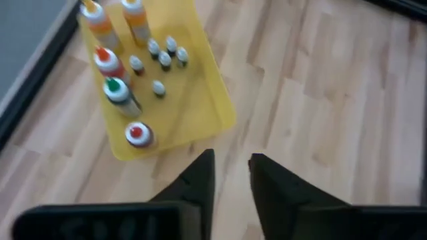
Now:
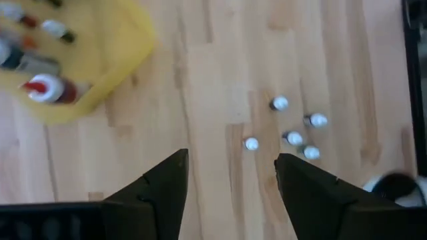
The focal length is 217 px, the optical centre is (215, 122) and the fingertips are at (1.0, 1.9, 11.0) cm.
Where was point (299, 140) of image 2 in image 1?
out of view
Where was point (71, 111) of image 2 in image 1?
[131, 153]
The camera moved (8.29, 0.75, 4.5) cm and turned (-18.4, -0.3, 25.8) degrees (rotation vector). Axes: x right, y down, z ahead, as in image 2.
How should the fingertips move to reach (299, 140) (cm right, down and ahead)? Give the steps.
Match in image 1: out of view, so can't triangulate
Depth: about 30.7 cm
Right of the camera = (x - centre x) * depth / focal length = (299 - 215) * 30.7 / 217 = 11.9 cm
Down from the camera = (y - centre y) * depth / focal length = (140 - 122) * 30.7 / 217 = 2.5 cm
Offset = (right, down, depth) - fingertips = (11.9, 2.5, 30.7) - (1.0, 1.9, 11.0) = (10.9, 0.6, 19.7) cm
Between the fingers? no
